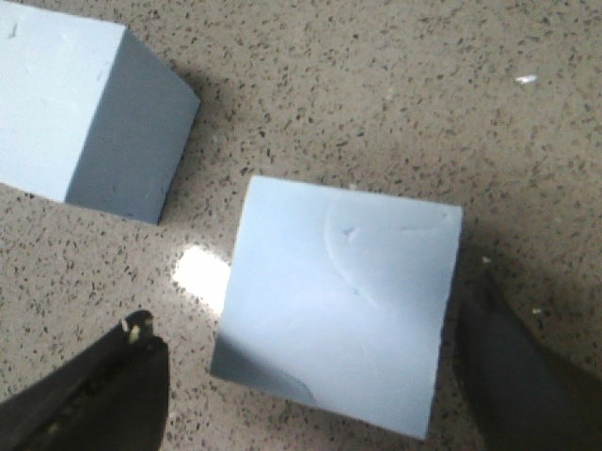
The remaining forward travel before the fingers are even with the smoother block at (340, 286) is 0.4 in.
